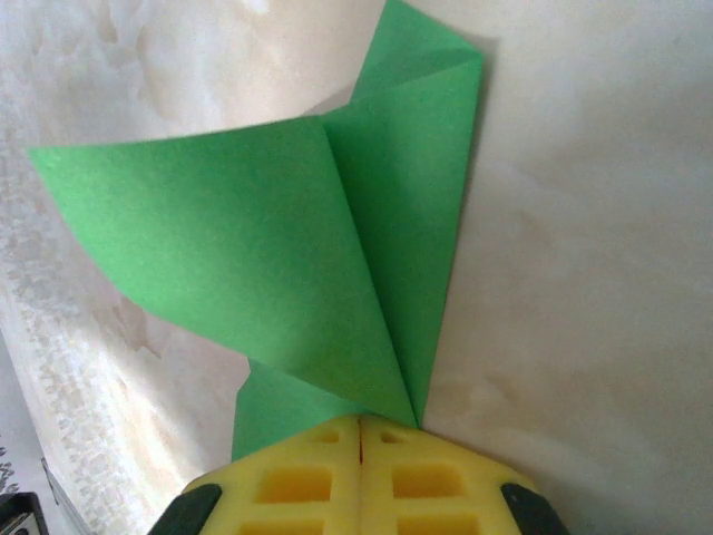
Estimate, in the real 3D scene, the distance from the point at (622, 202) to the point at (515, 363). Round it. Tell me briefly.
Just about 3 cm.
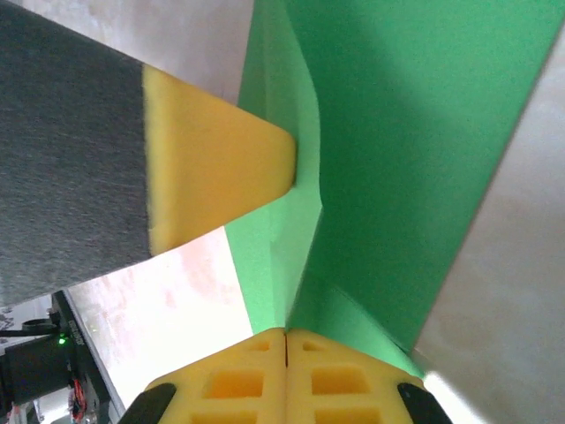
Estimate, in the real 3D scene, the distance from the point at (358, 396) to the point at (104, 180). Round it. Tell me briefly.
Just about 6 cm.
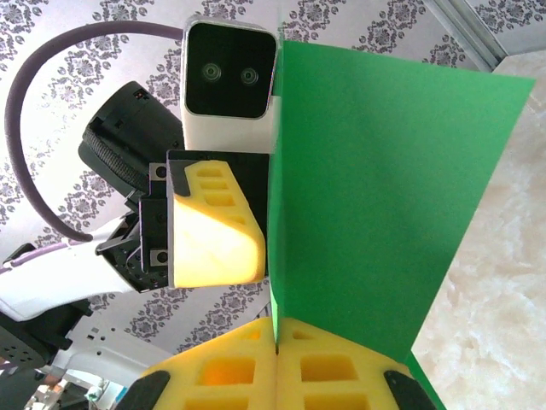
Estimate, in the real 3D scene, the distance from the point at (217, 188) to the point at (374, 73). Round it. Tell me briefly.
Just about 7 cm.
